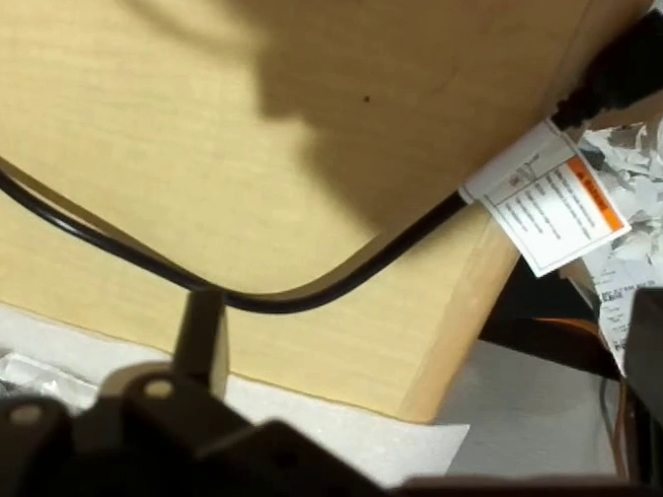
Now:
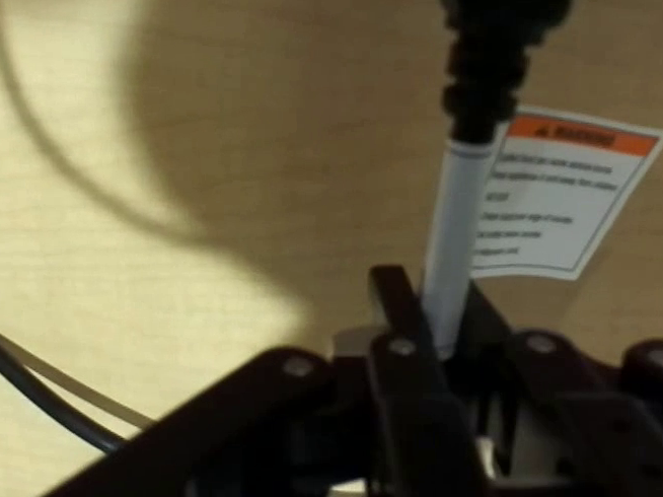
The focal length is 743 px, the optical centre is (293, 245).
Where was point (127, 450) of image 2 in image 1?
on the gripper
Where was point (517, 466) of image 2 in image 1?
on the gripper
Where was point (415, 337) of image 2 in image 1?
on the gripper
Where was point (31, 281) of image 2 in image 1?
out of view
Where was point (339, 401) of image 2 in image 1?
on the gripper
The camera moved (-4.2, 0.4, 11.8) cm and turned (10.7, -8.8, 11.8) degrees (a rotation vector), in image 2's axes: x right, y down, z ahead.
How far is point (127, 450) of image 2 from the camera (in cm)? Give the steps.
In image 1: it moves with the camera, so can't triangulate
Depth by eye ~ 10.0 cm
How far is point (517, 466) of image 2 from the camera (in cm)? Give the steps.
In image 1: it moves with the camera, so can't triangulate
Depth by eye ~ 11.9 cm
